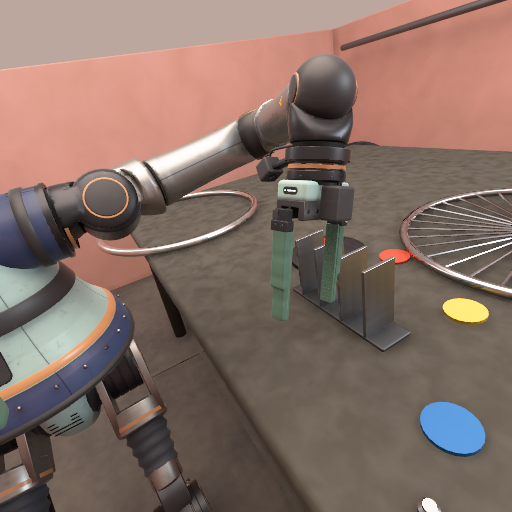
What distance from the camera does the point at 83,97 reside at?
2.068 meters

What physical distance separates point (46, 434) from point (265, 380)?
0.524 metres

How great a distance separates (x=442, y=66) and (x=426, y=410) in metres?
2.437

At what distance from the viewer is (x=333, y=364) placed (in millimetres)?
530

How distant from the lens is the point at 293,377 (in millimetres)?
521

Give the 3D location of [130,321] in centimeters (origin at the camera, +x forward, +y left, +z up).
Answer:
(62.6, 24.3, -12.7)

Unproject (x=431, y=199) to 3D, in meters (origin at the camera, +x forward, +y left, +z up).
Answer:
(1.083, -0.589, 0.190)

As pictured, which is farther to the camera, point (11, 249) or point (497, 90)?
point (497, 90)

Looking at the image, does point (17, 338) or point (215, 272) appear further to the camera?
point (215, 272)

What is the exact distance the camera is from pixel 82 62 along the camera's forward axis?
2.009 meters

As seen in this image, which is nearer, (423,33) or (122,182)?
(122,182)

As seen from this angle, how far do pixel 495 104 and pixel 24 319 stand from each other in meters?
2.511

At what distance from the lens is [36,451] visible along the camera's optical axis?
67.4cm

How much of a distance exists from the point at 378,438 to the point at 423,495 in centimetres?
7.2

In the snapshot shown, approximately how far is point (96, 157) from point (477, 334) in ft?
7.744

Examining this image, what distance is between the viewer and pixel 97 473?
1.235 m

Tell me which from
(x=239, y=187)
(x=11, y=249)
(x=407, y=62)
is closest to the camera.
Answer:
(x=11, y=249)

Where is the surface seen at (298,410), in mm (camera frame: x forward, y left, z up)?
(467, -61, -223)

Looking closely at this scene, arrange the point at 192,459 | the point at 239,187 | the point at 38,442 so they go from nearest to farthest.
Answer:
the point at 38,442
the point at 192,459
the point at 239,187

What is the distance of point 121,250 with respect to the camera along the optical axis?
3.587ft

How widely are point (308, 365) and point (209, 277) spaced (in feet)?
1.356

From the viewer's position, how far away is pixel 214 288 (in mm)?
813

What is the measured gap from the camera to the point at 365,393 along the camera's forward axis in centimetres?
47.2
